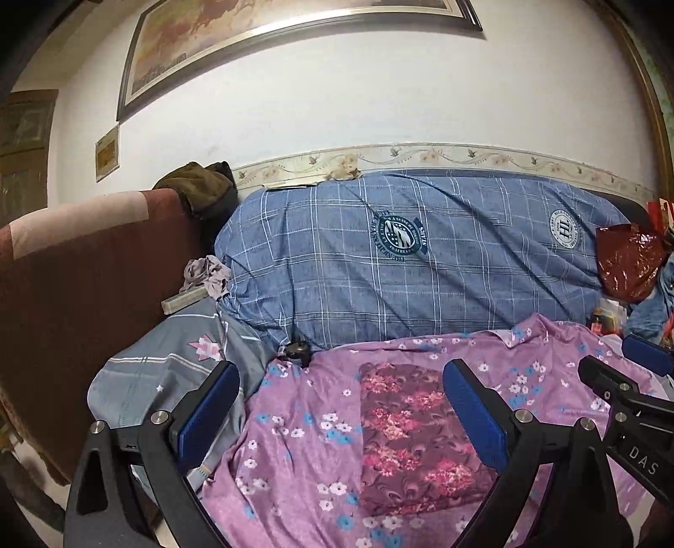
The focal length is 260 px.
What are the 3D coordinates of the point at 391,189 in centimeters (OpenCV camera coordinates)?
(13.5, -25.9, 66.0)

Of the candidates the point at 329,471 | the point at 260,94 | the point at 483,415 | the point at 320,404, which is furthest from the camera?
the point at 260,94

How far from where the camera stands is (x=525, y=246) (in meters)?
0.592

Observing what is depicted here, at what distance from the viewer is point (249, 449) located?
0.337 m

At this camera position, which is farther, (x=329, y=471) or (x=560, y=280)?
(x=560, y=280)

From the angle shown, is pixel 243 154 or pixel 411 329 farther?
pixel 243 154

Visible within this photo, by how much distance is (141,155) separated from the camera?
2.797ft

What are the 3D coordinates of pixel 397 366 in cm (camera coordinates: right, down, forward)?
(12.2, 17.0, 54.4)

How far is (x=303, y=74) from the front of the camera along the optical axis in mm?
748

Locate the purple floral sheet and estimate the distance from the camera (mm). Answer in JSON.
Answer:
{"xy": [294, 443], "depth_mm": 356}

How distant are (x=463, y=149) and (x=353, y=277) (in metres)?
0.667

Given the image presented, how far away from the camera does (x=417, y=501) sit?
24.4cm

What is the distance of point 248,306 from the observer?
25.09 inches

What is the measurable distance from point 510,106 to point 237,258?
1.162 meters

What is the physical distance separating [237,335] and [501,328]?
0.661 metres

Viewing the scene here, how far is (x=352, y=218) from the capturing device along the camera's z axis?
65.6cm

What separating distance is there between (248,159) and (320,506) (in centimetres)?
101.1

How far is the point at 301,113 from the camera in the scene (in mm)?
800
